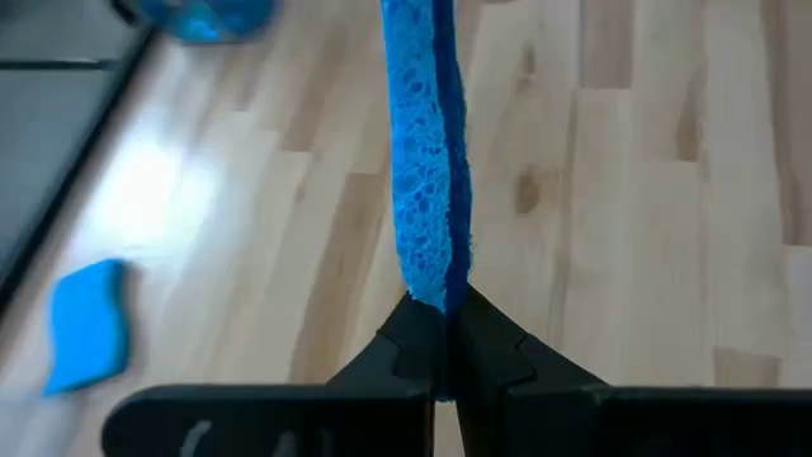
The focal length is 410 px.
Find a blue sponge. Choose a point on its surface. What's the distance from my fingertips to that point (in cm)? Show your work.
Where the fingertips would meet: at (446, 304), depth ≈ 11.0 cm
Blue sponge: at (426, 103), depth ≈ 8.8 cm
Forward = object depth − fingertip depth = 8.8 − 11.0 = -2.2 cm
Right of the fingertips ≈ -0.6 cm
Down from the fingertips ≈ -4.7 cm
Distance = √(forward² + right² + down²) = √((-2.2)² + (-0.6)² + (-4.7)²) = 5.2 cm
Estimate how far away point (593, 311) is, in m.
0.267
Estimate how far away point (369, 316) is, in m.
0.303
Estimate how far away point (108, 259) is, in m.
0.370
